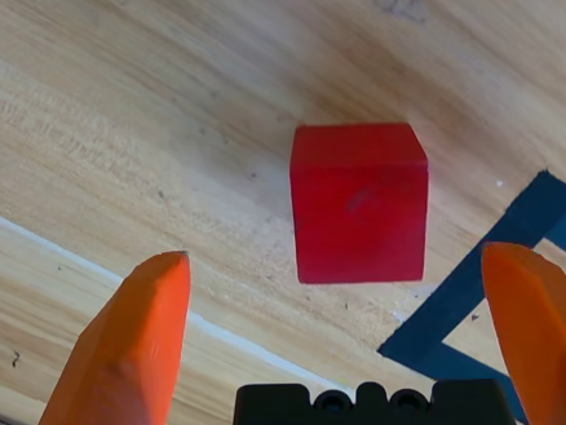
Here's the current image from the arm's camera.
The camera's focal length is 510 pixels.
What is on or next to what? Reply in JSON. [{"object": "red cube", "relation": "on", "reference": "wooden surface"}, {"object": "dark blue tape", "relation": "on", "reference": "wooden surface"}, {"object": "red cube", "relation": "next to", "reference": "dark blue tape"}]
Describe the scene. A red cube sits on a pale wooden surface, between two orange gripper fingers that reach in from the lower left and lower right. Dark blue tape marks an angled shape on the wood at the right. A black part of the gripper shows at the bottom edge, and a thin pale line crosses the wood at the lower left.
Is it more than 300 mm from the camera to the red cube seen at column 358, row 200? Return a boolean. False
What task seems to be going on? The gripper seems to be lining up to pick up the red cube.
Estimate, in the real 3D scene, the distance from the point at column 492, row 79 to the point at column 489, row 319. Measure in millimeters. 102 mm
In this picture, how far from the camera is the point seen at column 529, row 218 in millimeters? 190 mm
need distance the point seen at column 529, row 218 to the red cube seen at column 358, row 200
Measure in millimeters. 85 mm
